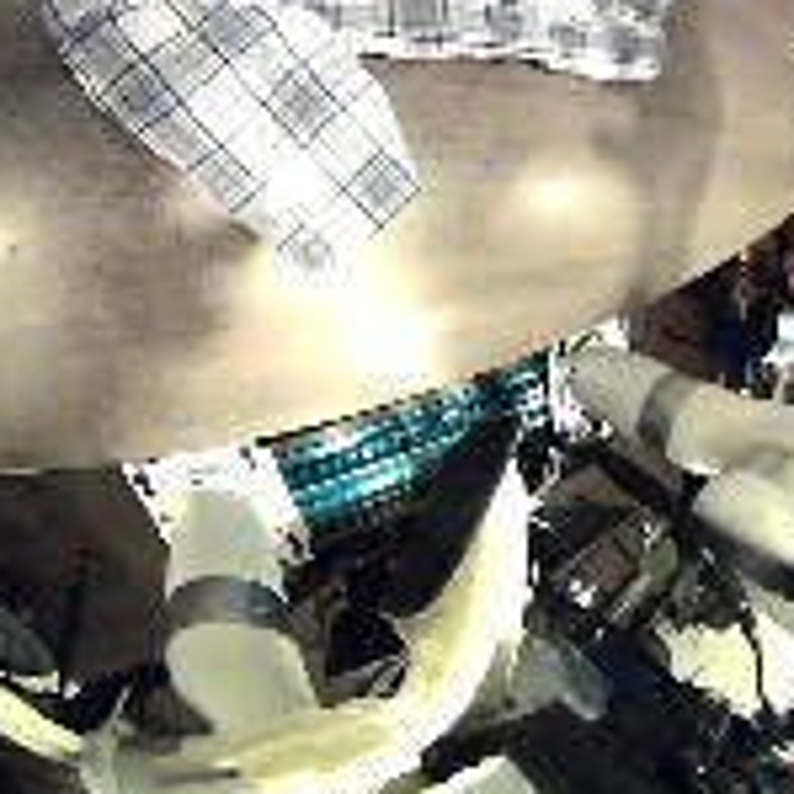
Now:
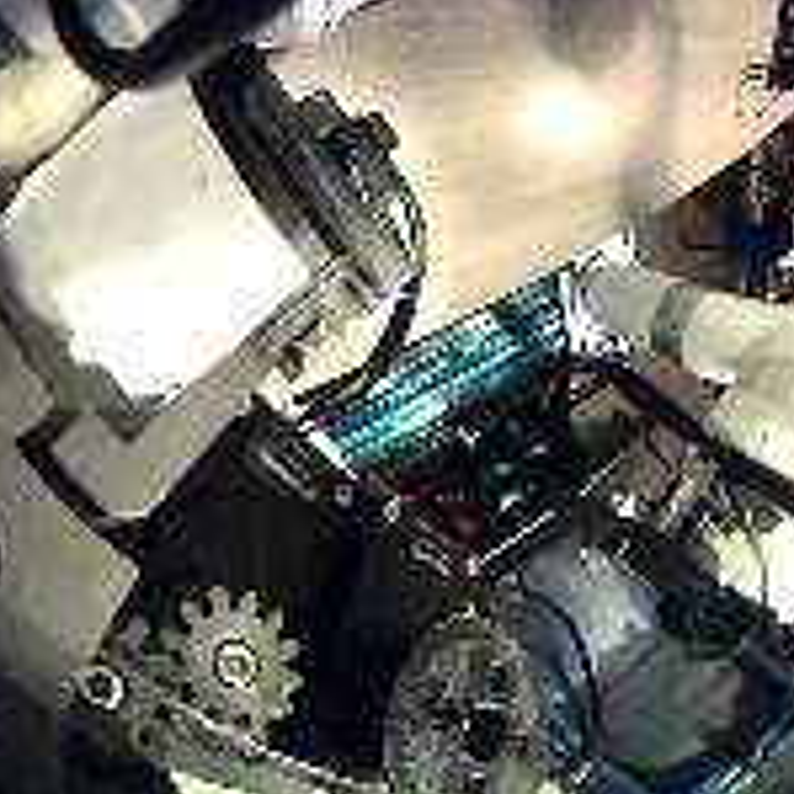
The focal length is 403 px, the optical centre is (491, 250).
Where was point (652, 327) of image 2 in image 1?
[641, 412]
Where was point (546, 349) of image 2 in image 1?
[528, 424]
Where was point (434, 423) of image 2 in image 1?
[402, 486]
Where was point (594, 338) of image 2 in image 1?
[577, 419]
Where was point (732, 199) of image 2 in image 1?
[719, 296]
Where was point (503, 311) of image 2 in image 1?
[486, 383]
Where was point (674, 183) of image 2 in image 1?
[683, 267]
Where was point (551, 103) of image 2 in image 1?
[568, 180]
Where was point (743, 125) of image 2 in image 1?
[749, 218]
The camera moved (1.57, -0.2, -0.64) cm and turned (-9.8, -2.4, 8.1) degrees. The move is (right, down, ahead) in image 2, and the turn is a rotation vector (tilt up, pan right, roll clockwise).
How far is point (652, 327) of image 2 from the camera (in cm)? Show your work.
In image 1: (641, 412)
Lens distortion: too large to triangulate
Depth by eye ≈ 41.9 cm
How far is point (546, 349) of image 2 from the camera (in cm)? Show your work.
In image 1: (528, 424)
Lens distortion: too large to triangulate
Depth by eye ≈ 52.5 cm
